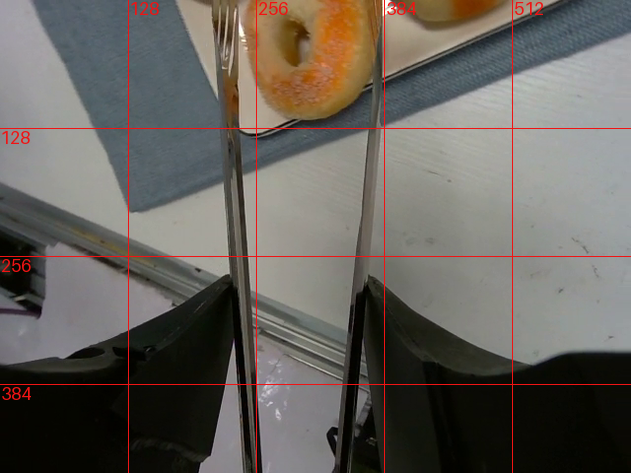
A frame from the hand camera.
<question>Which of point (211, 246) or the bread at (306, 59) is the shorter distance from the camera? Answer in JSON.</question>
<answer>{"result": "bread at (306, 59)"}</answer>
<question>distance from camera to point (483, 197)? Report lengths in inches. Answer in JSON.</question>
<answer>{"result_in": 10.9}</answer>
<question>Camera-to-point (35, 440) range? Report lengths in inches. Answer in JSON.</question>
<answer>{"result_in": 1.9}</answer>
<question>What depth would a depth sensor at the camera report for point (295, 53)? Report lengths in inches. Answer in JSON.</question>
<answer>{"result_in": 9.6}</answer>
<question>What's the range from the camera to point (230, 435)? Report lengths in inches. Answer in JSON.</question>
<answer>{"result_in": 16.8}</answer>
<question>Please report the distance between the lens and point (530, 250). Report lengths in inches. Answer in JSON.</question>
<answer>{"result_in": 11.0}</answer>
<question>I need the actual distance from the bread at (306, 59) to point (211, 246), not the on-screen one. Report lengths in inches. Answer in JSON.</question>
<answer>{"result_in": 7.7}</answer>
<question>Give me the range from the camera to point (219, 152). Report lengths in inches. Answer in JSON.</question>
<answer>{"result_in": 12.5}</answer>
